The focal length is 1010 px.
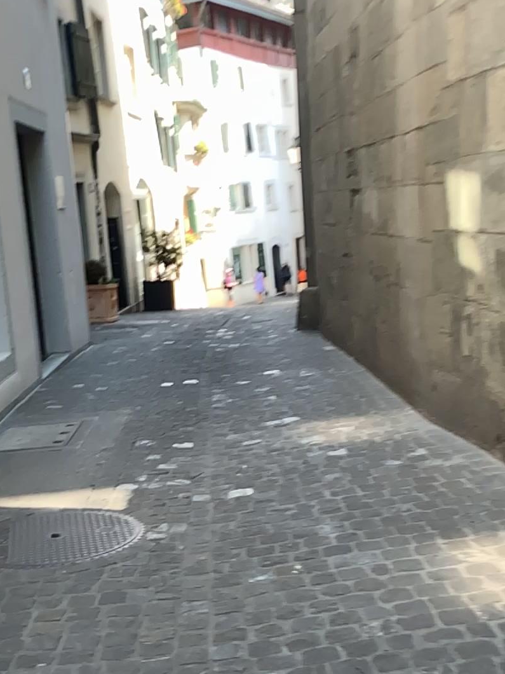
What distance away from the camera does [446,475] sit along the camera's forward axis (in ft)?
14.7

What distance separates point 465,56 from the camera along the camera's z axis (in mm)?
4665

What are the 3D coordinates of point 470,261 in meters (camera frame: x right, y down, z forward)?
(1.03, -0.36, 4.79)

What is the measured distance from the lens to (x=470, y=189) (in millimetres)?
4718

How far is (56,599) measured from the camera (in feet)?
11.4

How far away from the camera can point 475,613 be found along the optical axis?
302cm

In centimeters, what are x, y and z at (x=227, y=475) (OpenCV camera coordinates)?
(-12, 67, 490)

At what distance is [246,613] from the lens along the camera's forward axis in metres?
3.22

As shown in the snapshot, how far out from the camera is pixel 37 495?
4755 millimetres

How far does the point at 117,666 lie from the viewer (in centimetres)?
294

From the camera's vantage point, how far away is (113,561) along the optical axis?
381 centimetres
